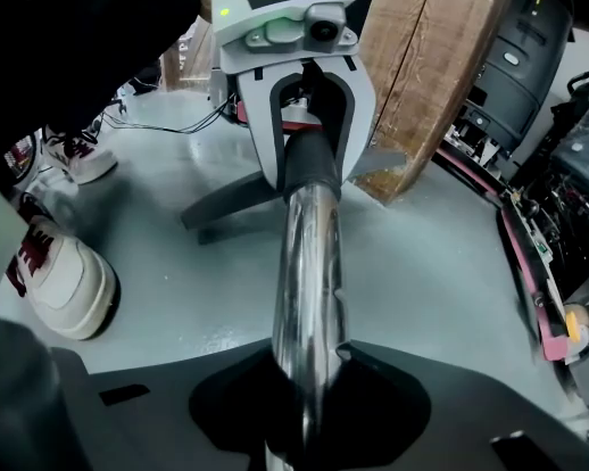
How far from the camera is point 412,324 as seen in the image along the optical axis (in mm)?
151

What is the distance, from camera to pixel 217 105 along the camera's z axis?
0.506 m

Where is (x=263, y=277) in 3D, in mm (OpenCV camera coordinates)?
(-33, 43, 174)

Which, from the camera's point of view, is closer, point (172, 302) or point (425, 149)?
point (172, 302)

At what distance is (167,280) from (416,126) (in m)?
0.355

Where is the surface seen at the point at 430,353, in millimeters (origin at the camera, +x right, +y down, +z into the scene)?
(150, 130, 129)

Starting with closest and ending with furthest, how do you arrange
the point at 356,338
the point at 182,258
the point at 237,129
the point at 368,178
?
the point at 356,338
the point at 182,258
the point at 368,178
the point at 237,129

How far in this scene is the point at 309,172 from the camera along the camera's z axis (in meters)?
0.119

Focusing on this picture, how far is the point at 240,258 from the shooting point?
7.28 inches

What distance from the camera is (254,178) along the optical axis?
0.153 m

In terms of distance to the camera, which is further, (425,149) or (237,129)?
(237,129)

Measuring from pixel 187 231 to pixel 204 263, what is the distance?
56 millimetres

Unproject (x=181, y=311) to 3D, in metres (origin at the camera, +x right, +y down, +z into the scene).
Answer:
(-0.110, 0.069, 0.142)

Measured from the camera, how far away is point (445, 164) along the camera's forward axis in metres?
0.523

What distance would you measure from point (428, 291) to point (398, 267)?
0.176ft

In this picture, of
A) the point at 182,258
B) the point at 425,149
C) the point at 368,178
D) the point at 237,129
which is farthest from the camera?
the point at 237,129

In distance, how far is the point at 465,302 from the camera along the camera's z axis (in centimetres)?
17.2

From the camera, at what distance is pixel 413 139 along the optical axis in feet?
0.629

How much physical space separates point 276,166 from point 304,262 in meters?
0.081

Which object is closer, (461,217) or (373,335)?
(373,335)

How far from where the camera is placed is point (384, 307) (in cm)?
16.3

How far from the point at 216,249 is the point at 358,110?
0.194 metres

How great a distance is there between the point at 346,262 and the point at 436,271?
0.494ft
